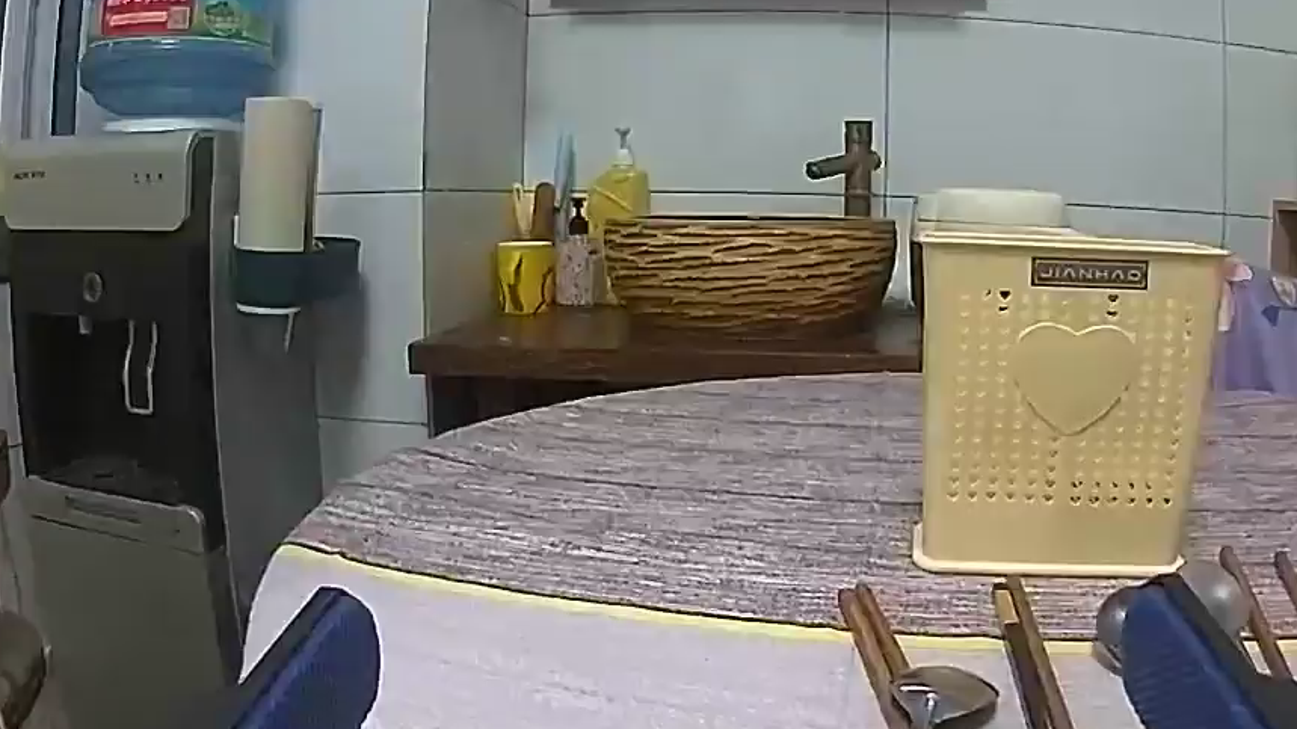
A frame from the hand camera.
Prompt: If the two vertical halves of the frame changed places, would the cream perforated utensil holder seen at [1062, 341] be found to the right of the centre line?
Response: No

Prompt: Suppose a half-photo thumbnail must include the cream perforated utensil holder seen at [1062, 341]. Which half, left or right, should it show?
Response: Right

